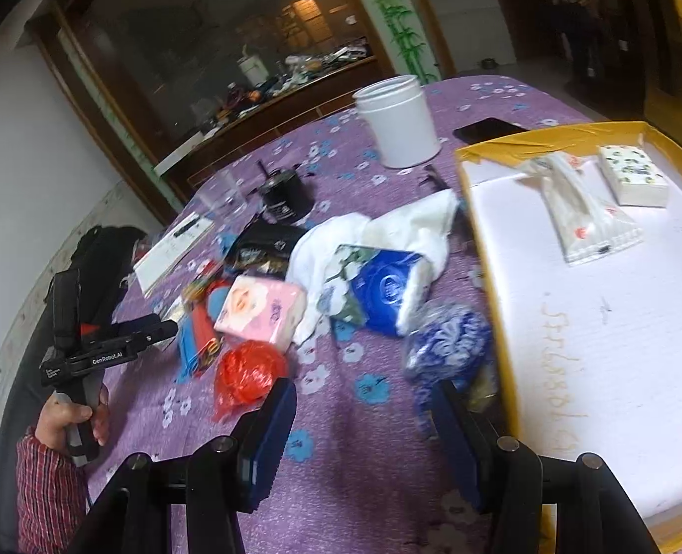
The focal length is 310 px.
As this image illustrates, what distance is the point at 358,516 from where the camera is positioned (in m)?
0.12

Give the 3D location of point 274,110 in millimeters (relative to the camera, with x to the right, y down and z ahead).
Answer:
(-282, -695, 1120)

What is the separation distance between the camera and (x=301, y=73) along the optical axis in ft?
3.48

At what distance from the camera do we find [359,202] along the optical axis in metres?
0.32

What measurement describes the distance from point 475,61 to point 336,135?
4.14 meters

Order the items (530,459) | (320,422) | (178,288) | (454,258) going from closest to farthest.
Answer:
(530,459) → (320,422) → (454,258) → (178,288)

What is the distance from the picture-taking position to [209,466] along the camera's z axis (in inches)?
2.42

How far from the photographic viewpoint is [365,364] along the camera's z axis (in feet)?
0.60

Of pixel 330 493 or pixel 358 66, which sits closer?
pixel 330 493

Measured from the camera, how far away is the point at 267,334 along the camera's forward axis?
0.21 metres

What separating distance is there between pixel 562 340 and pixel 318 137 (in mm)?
570

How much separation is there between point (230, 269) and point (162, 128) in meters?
1.59

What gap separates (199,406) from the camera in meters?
0.22

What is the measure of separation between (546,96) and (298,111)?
984 millimetres

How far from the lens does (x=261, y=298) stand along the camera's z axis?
23.5 cm

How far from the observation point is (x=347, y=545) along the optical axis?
4.22 inches

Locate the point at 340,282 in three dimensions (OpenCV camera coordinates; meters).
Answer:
(0.000, 0.004, 0.205)

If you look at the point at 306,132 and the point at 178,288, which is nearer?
the point at 178,288

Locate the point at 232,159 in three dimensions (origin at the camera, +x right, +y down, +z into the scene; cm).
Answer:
(-49.9, -54.5, 127.6)

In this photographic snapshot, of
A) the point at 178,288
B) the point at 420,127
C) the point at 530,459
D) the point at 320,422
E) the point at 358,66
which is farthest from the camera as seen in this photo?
the point at 358,66

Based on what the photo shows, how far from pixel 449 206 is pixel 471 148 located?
0.278ft

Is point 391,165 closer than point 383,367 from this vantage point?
No

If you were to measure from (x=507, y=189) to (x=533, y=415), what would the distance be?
0.20 m
